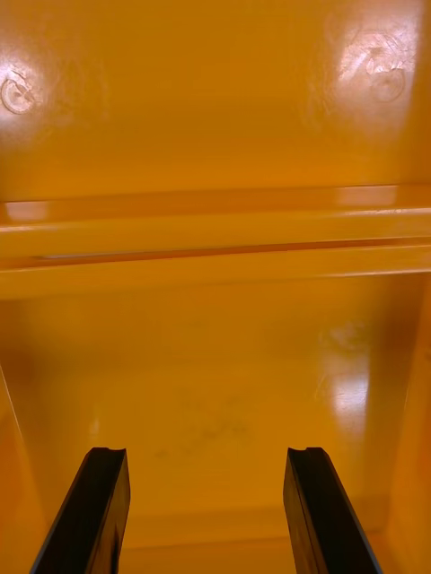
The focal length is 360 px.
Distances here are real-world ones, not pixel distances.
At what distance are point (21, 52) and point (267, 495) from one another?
14.12 inches

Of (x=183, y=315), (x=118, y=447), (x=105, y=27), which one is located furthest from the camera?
(x=118, y=447)

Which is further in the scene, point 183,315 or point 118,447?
point 118,447

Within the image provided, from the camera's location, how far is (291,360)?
25.9 centimetres

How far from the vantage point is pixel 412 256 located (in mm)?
167

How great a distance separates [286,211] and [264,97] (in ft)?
0.27

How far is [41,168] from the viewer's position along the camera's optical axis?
0.676 feet

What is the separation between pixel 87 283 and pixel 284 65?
0.16 metres

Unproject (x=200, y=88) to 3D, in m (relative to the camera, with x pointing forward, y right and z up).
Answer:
(0.197, -0.004, 0.111)

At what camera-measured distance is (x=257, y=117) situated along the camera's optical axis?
20.3 centimetres

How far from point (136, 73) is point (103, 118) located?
0.100 ft

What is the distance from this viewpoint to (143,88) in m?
0.20

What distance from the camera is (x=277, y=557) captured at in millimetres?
303

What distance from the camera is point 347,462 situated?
0.29 metres

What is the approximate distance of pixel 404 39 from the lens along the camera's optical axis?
7.63 inches

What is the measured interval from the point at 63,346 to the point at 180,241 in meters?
0.14

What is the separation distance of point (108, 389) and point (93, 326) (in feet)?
0.17

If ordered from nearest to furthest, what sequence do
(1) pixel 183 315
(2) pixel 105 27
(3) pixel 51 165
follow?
(2) pixel 105 27 → (3) pixel 51 165 → (1) pixel 183 315

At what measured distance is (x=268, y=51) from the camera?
0.19 metres

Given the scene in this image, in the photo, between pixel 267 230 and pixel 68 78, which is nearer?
pixel 267 230

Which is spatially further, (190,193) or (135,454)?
(135,454)

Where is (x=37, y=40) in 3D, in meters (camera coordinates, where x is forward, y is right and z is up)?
(0.185, -0.090, 0.130)

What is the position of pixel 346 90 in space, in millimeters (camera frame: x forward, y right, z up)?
(201, 79, 113)
